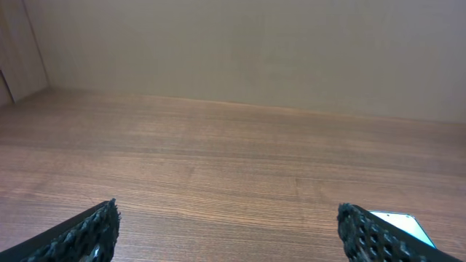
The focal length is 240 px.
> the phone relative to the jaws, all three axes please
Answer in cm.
right: 22.9, down: 17.4, forward: 15.8
